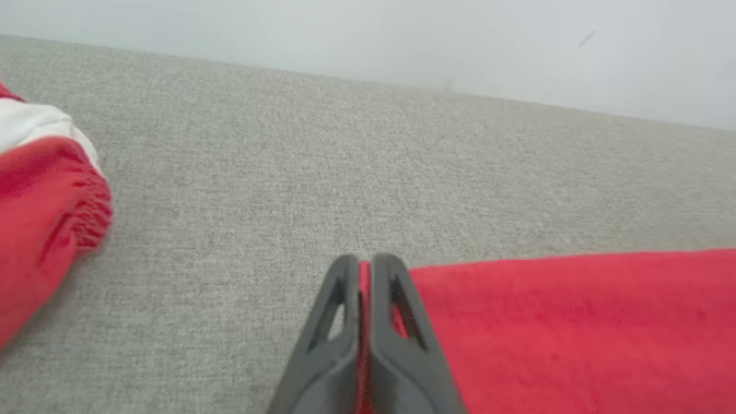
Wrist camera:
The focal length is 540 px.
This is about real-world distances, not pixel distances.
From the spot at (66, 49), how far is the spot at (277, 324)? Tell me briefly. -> Roughly 204 millimetres.
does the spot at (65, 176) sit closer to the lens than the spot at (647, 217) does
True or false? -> True
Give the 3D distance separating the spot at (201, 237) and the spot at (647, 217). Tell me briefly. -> Just about 196 millimetres.
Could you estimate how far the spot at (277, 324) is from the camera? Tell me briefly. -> Estimated at 146 millimetres.
